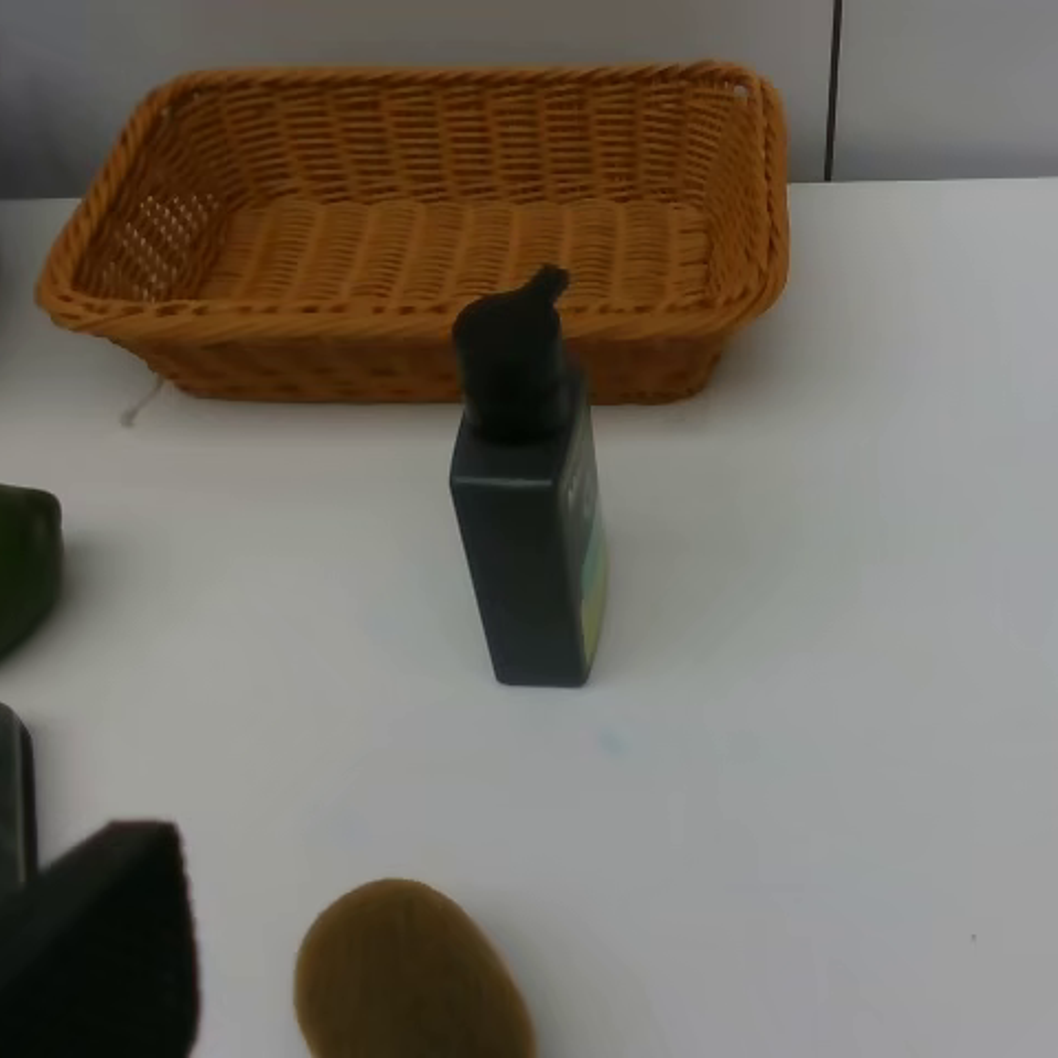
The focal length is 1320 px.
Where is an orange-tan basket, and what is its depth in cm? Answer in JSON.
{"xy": [422, 230], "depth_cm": 66.6}
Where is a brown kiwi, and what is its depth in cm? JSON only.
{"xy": [413, 970], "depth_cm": 35.7}
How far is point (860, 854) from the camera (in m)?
0.415
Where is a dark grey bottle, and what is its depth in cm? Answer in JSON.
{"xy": [530, 512], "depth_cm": 38.7}
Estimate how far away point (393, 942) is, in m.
0.364
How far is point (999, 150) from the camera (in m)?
0.706
